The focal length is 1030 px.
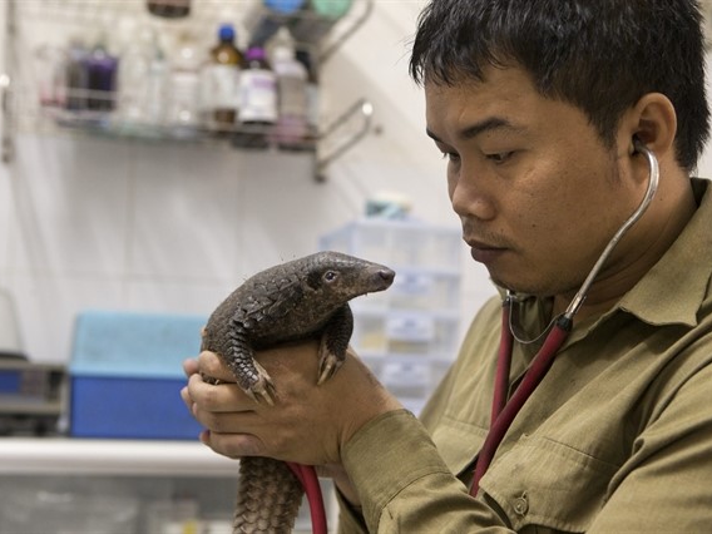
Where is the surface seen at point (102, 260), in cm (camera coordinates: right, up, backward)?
(-70, 2, -285)

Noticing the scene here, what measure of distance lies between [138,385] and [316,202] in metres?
0.82

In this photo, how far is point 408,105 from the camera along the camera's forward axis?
3135 mm

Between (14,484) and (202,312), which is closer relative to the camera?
(14,484)

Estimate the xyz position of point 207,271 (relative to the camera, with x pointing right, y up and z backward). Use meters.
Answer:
(-0.42, -0.01, -2.93)

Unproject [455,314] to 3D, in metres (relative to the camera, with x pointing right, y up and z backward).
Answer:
(0.26, -0.12, -2.69)

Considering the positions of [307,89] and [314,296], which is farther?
[307,89]

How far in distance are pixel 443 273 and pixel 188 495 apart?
0.85 metres

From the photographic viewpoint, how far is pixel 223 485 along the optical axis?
8.36ft

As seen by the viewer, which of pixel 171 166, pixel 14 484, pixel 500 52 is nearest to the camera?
pixel 500 52

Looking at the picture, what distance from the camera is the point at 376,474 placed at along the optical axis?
40.8 inches

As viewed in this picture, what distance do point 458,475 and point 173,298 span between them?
1.83m

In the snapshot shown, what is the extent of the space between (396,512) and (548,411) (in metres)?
0.21

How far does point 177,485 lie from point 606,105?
1.77 m

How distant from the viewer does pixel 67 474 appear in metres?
2.37

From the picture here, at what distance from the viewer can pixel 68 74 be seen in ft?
8.65

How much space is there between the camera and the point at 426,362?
267 centimetres

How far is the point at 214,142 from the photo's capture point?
2.86 metres

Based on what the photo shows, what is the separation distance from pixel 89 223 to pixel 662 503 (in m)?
2.21

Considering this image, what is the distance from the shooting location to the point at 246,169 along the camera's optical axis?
117 inches

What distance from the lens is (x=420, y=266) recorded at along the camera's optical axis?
272 centimetres

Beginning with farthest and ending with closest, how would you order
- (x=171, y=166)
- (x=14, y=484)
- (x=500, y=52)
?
(x=171, y=166), (x=14, y=484), (x=500, y=52)

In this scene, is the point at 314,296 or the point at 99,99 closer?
the point at 314,296
